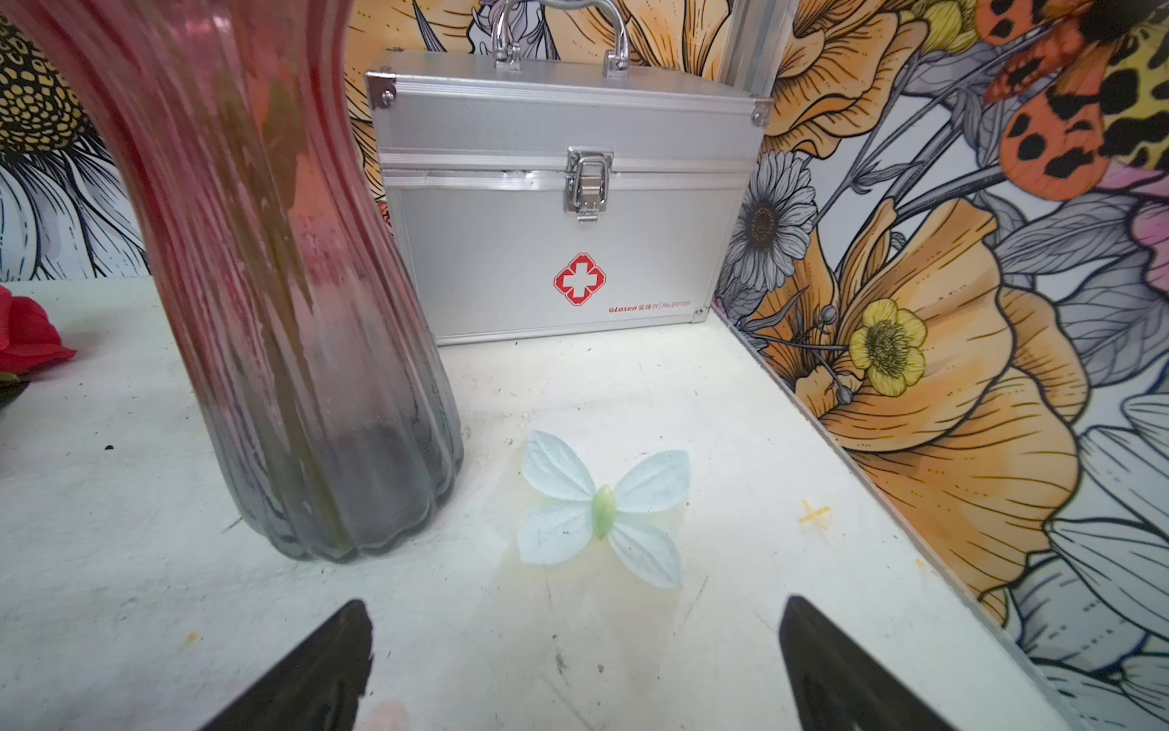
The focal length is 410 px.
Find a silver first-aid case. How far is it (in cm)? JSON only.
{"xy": [566, 176], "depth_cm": 26.6}
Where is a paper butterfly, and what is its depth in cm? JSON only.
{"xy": [590, 511], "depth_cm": 22.7}
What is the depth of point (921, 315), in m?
0.274
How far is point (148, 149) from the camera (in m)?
0.099
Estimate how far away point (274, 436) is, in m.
0.148
